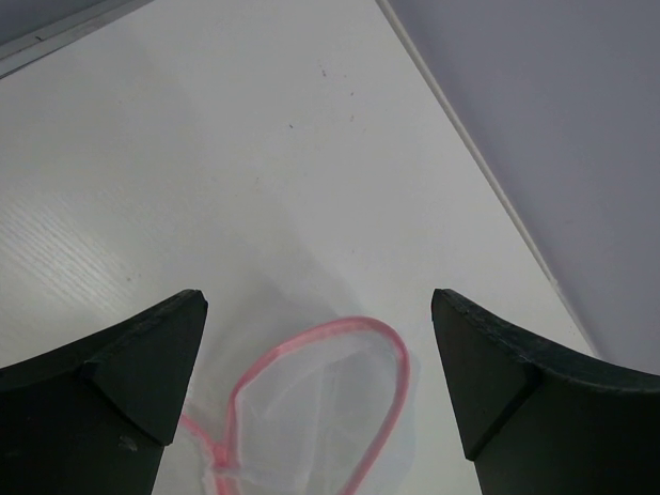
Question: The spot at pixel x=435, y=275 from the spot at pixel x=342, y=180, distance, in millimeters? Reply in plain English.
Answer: Straight line: 161 millimeters.

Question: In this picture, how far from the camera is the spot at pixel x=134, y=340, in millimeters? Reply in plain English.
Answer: Somewhere near 99 millimeters.

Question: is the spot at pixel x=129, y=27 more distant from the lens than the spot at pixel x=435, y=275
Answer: No

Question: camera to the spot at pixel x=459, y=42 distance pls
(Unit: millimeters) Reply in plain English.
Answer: 490 millimeters or so.

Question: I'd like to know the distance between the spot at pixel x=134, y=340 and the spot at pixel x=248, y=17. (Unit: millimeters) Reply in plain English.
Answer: Around 371 millimeters, point to point.

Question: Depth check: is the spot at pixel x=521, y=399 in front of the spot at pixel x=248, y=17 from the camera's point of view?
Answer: Yes

